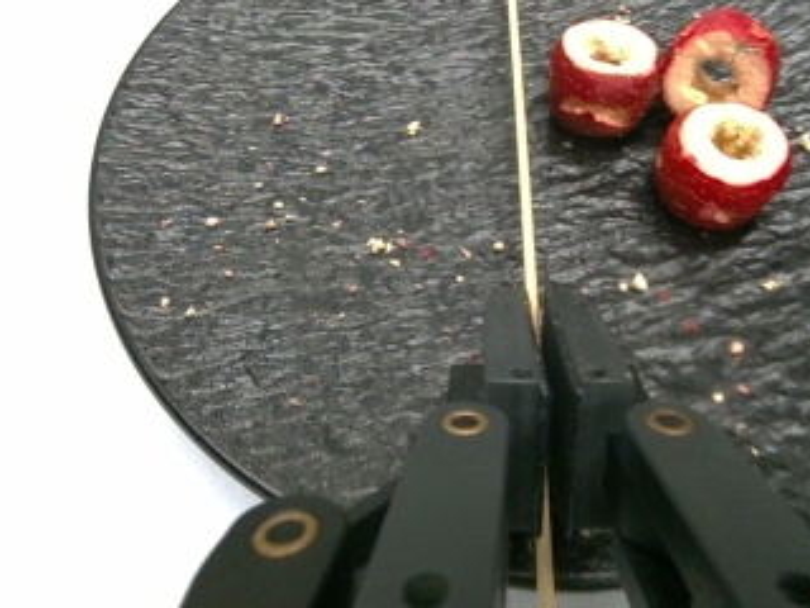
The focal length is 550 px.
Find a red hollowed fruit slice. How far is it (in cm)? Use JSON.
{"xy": [603, 59], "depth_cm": 14.3}
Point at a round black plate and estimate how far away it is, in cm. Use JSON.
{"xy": [297, 335], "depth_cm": 11.4}
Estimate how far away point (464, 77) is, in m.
0.159
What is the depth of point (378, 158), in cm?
14.2
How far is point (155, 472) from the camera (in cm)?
11.4
